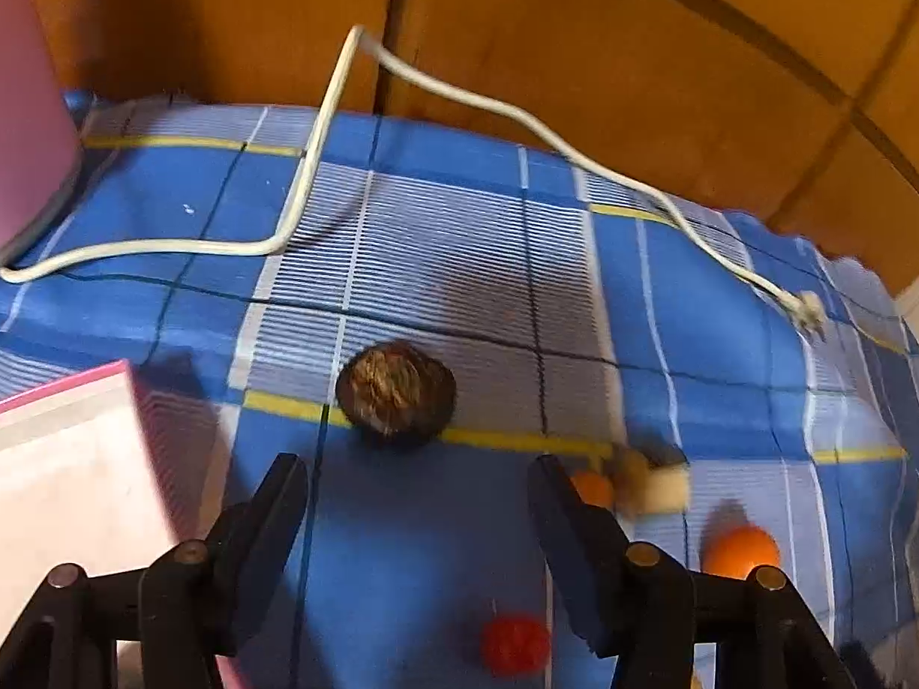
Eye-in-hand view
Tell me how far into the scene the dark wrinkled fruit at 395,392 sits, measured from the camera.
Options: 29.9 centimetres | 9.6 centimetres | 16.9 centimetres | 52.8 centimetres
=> 16.9 centimetres
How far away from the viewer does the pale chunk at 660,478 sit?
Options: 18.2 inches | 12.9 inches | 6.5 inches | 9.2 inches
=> 6.5 inches
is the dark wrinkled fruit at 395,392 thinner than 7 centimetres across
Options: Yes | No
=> Yes
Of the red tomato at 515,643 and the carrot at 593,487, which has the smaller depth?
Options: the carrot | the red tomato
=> the red tomato
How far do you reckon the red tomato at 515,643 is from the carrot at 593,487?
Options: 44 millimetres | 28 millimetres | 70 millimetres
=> 70 millimetres
